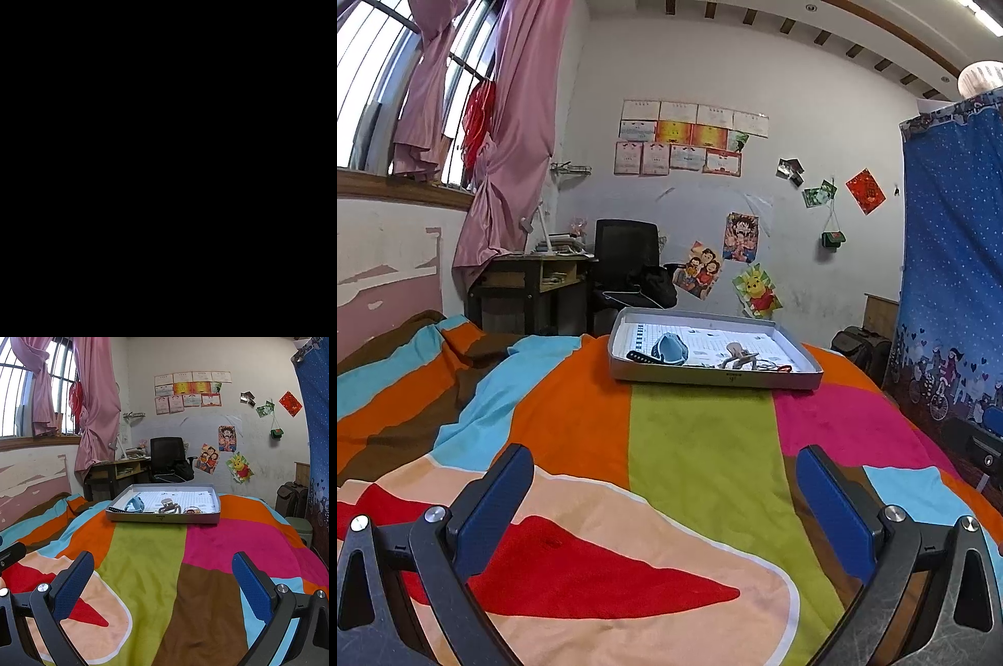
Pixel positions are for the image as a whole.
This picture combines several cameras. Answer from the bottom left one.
Prompt: In this picture, how far from the camera is the shiny metal clip near (170,507)?
Response: That's 18.4 inches.

Prompt: Which one is farther, camera-wise: the spot at pixel (92,456) or the light blue watch near (135,505)?
Response: The spot at pixel (92,456), it's more distant.

Prompt: What depth would a depth sensor at the camera report for the spot at pixel (207,515)?
Response: Roughly 16.7 inches.

Prompt: I want to know how far the spot at pixel (113,432) is from the camera.
Response: The spot at pixel (113,432) sits about 72.8 inches away.

Prompt: What distance is there between the light blue watch near (135,505) and the shiny metal clip near (170,507)?
Response: Roughly 4.8 inches.

Prompt: What is the depth value of the spot at pixel (144,544)?
Response: Approximately 17.2 inches.

